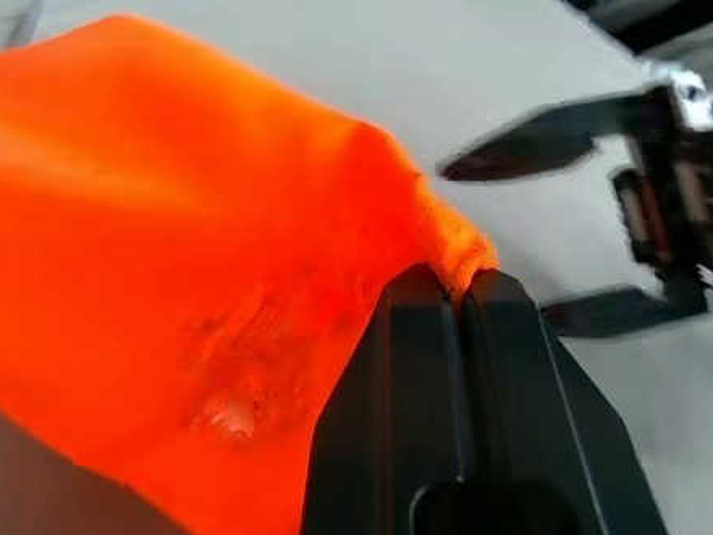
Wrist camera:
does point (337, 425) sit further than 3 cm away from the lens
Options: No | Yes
Yes
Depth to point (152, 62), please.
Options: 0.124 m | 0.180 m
0.180 m
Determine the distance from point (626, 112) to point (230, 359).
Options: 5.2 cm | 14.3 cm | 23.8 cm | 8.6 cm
14.3 cm
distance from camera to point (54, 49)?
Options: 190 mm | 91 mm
190 mm
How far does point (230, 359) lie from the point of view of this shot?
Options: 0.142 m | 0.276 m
0.142 m
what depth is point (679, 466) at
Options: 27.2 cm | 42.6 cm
27.2 cm
